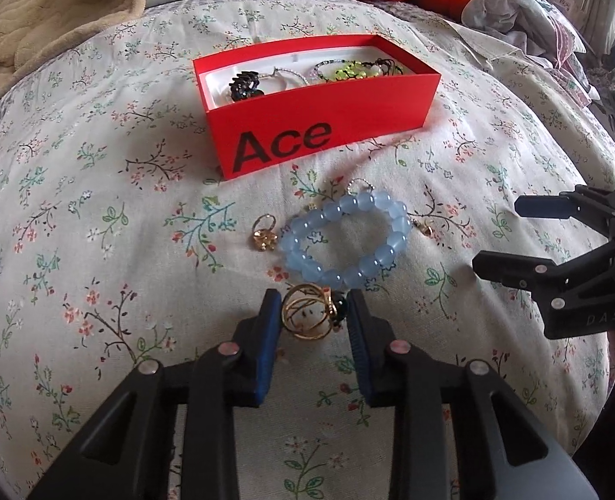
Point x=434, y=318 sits 12.7 centimeters from the camera.
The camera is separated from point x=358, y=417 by 10.7 centimeters.
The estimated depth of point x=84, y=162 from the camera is 16.5 centimeters.
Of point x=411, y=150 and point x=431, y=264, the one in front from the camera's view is point x=431, y=264.
